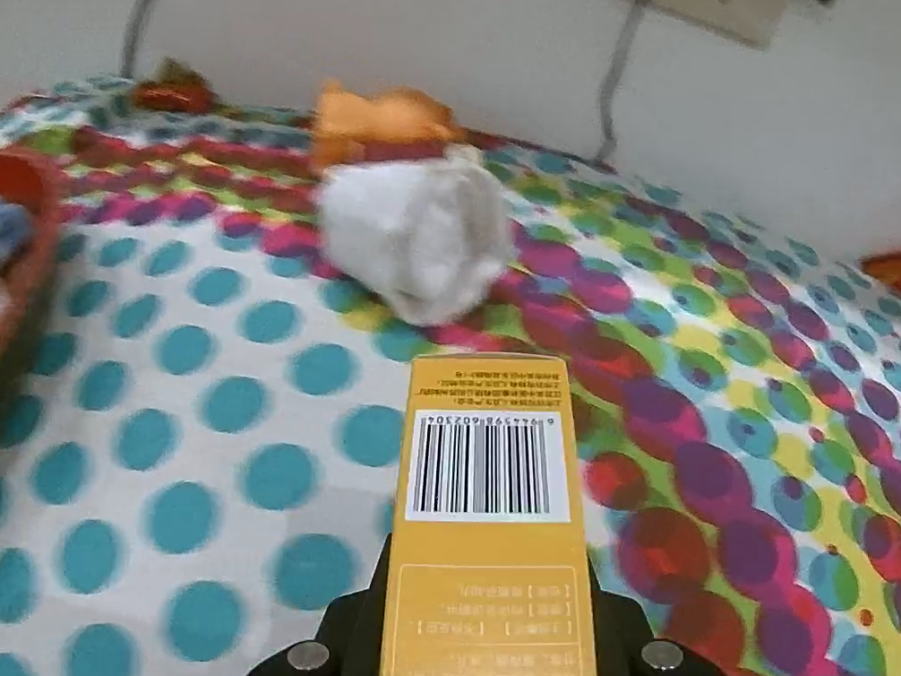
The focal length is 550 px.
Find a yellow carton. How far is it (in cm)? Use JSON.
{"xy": [490, 610], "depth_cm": 7.2}
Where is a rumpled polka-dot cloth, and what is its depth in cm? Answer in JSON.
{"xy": [174, 500], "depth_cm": 14.8}
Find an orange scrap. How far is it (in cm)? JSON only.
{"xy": [377, 116], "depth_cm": 25.0}
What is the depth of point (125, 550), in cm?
13.4
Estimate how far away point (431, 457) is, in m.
0.088
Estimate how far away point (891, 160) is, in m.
0.258
